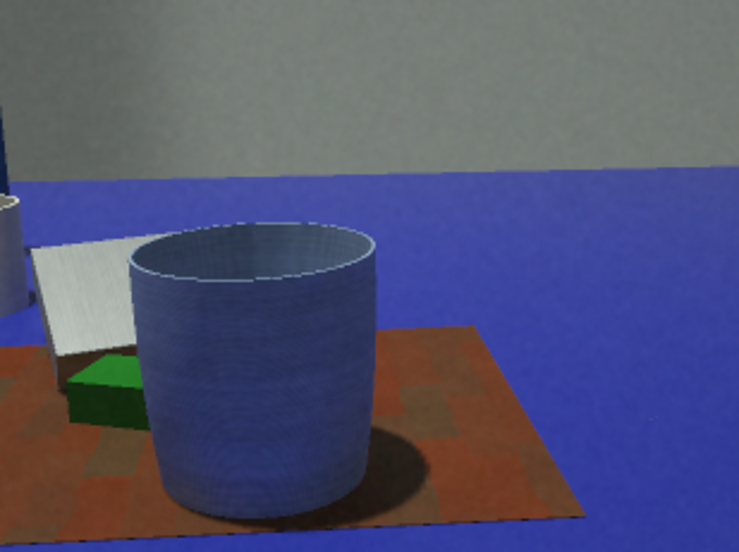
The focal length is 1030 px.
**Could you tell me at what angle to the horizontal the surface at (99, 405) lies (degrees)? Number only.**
90

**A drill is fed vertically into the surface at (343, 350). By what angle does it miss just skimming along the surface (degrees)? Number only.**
2

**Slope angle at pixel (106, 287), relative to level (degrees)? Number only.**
20

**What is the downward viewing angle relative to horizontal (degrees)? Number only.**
15

